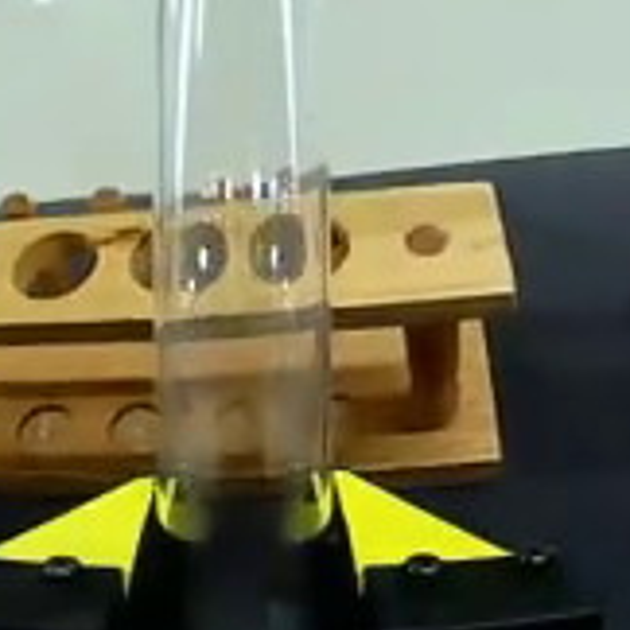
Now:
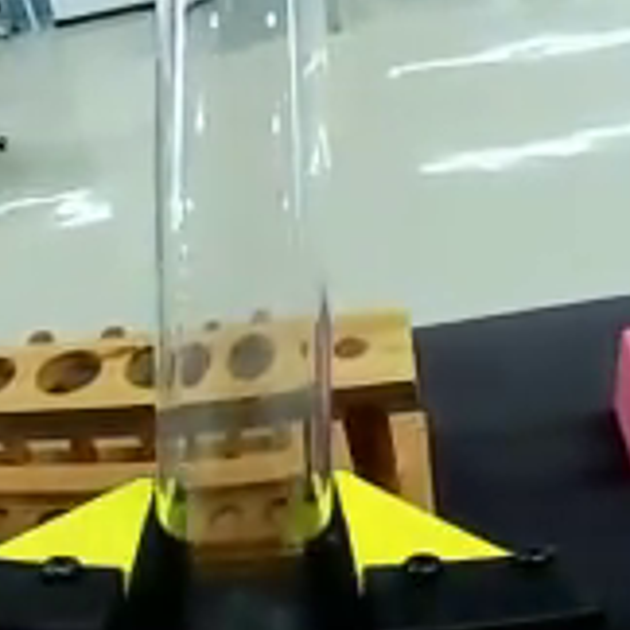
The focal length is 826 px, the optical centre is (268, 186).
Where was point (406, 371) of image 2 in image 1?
[490, 273]
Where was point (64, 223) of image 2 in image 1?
[30, 1]
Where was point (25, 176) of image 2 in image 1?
out of view
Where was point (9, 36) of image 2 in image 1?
out of view
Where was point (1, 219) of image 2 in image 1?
out of view
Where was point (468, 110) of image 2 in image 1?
out of view
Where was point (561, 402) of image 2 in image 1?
out of view
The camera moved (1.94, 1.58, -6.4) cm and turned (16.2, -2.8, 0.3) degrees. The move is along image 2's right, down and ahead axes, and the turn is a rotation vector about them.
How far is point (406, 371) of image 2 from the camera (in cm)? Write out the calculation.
Same point in image 1: (490, 273)
Lens distortion: too large to triangulate
Depth by eye ~ 21.8 cm
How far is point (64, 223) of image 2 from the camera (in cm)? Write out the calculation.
Same point in image 1: (30, 1)
Lens distortion: too large to triangulate
Depth by eye ~ 256.9 cm
